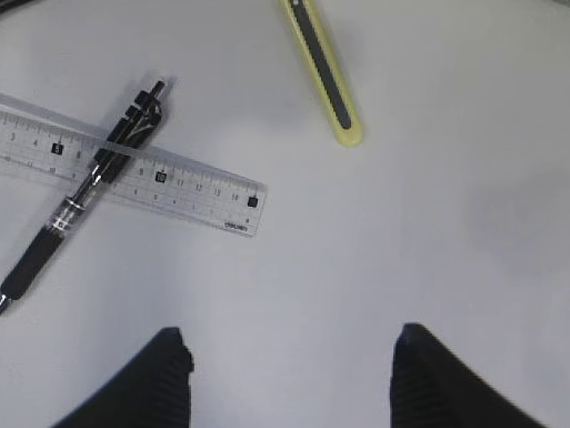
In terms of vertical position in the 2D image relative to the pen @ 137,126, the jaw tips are further down.
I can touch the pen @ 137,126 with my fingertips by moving 73 mm to the left, 6 mm up and 174 mm forward.
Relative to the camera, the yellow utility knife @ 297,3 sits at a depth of 281 mm.
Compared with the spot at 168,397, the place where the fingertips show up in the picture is higher.
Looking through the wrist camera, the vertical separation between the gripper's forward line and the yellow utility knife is 61 mm up.
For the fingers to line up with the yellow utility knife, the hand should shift 9 mm to the right.
